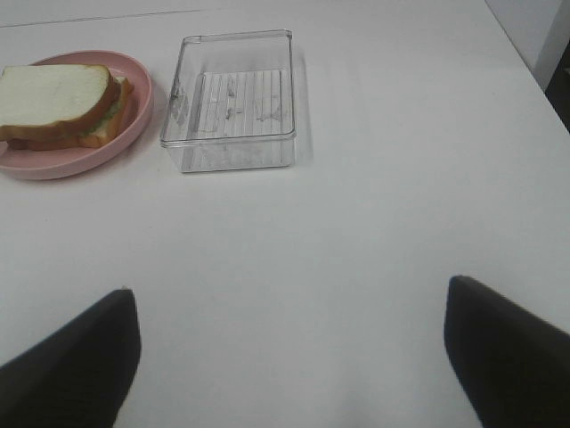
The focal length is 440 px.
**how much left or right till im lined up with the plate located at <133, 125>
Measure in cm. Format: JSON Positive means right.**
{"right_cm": -15.5}

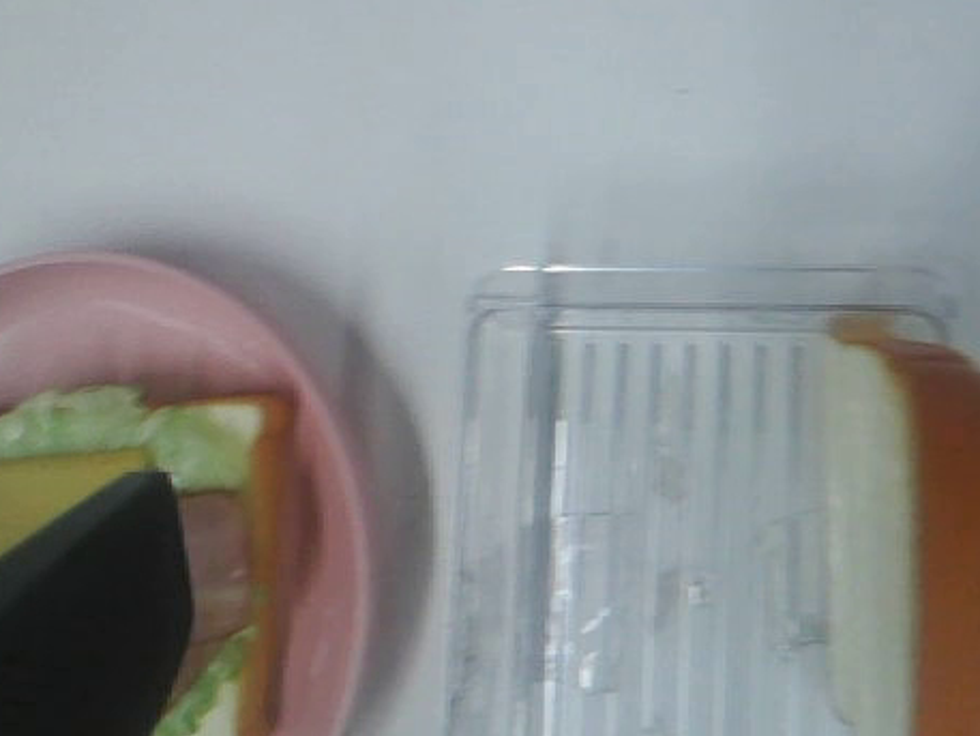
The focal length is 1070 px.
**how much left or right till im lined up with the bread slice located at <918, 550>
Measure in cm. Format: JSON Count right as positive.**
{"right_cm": 6.3}

